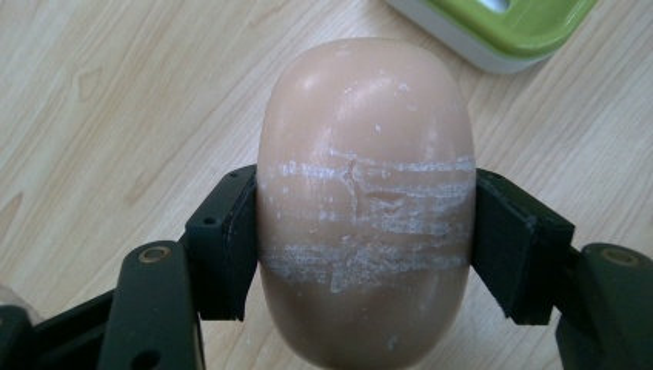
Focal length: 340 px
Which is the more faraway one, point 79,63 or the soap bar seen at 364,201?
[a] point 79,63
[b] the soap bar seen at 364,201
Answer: [a] point 79,63
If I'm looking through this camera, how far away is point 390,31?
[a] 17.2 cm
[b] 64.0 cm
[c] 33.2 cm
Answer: [a] 17.2 cm
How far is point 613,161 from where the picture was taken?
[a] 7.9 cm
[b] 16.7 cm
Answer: [b] 16.7 cm
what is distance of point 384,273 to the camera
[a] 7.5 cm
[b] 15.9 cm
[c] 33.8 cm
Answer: [a] 7.5 cm
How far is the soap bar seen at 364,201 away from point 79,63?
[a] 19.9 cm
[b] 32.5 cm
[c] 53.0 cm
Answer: [a] 19.9 cm
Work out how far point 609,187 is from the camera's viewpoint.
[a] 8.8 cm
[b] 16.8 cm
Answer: [b] 16.8 cm
